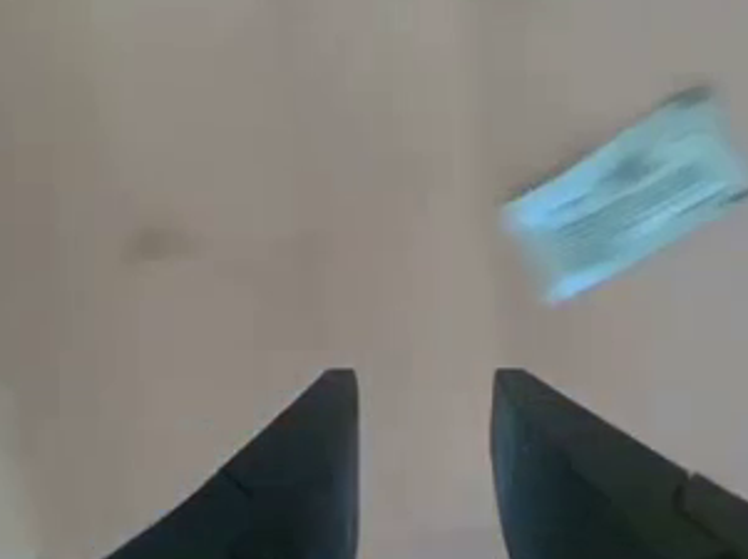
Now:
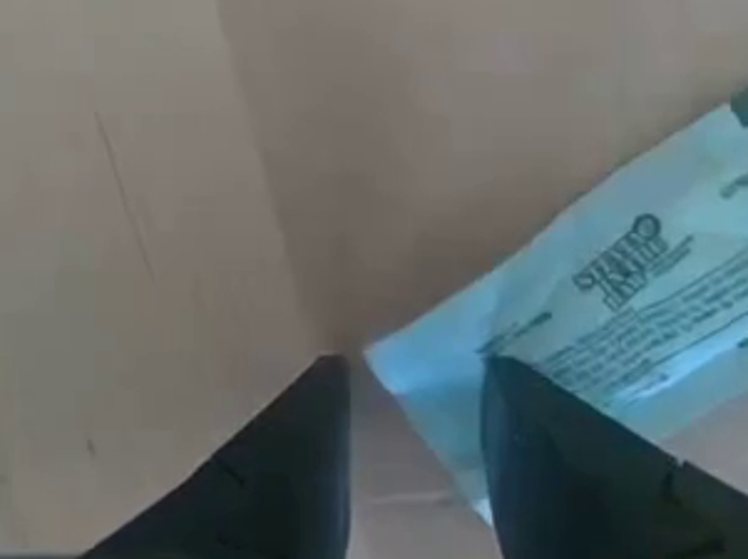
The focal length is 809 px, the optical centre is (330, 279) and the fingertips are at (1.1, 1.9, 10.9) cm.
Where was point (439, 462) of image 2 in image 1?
[526, 266]
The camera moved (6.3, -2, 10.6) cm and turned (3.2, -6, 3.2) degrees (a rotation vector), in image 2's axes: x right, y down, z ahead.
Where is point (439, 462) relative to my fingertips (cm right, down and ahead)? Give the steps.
In image 1: (526, 266)
Lens distortion: small
Without the rotation = (526, 266) rotated by (-3.2, 6, -3.2) degrees = (619, 298)
Shift in x = 619 - 439 = 180 px
Pixels from centre = 619 - 330 = 289 px
Depth = (focal length * move right - pixels from centre * move ahead) / shift = (809 * 6.3 - 289 * 10.6) / 180 = (5096.7 - 3063.4) / 180 = 2033.3 / 180 = 11.3 cm
Right of the camera = (x - centre x) * depth / focal length = (439 - 330) * 11.3 / 809 = 1.5 cm
Down from the camera = (y - centre y) * depth / focal length = (462 - 279) * 11.3 / 809 = 2.6 cm
From the fingertips = (right, down, depth) - fingertips = (1.5, 2.6, 11.3) - (1.1, 1.9, 10.9) = (0.4, 0.7, 0.4) cm
Would closing now pinch that exact spot? yes
